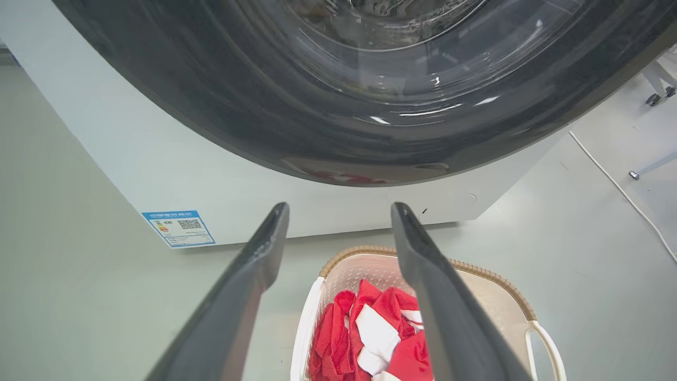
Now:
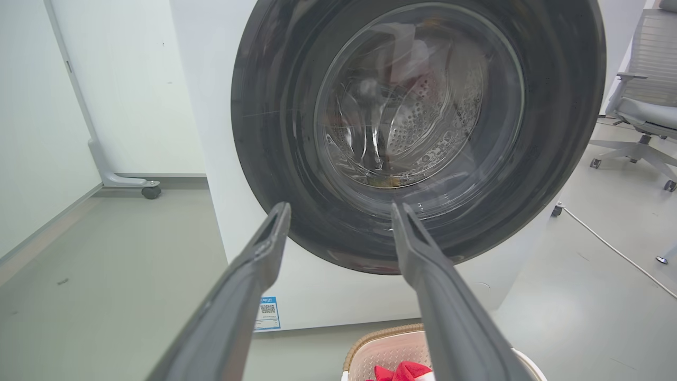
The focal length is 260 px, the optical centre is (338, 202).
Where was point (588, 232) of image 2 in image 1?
[576, 143]
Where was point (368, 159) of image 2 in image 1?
out of view
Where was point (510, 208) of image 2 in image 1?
[562, 99]
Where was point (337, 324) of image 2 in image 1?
[295, 238]
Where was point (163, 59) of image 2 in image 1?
out of view
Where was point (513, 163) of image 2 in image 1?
[599, 16]
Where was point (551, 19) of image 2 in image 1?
out of view
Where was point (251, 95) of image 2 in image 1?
out of view
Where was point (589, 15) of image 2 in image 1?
out of view
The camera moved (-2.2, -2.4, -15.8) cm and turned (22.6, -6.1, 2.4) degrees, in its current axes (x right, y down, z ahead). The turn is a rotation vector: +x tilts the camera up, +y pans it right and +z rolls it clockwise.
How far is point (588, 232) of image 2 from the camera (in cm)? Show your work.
Same point in image 1: (576, 143)
Lens distortion: too large to triangulate
Depth by eye ≈ 110.1 cm
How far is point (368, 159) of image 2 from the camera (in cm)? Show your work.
Same point in image 1: out of view, so can't triangulate
Depth by eye ≈ 42.9 cm
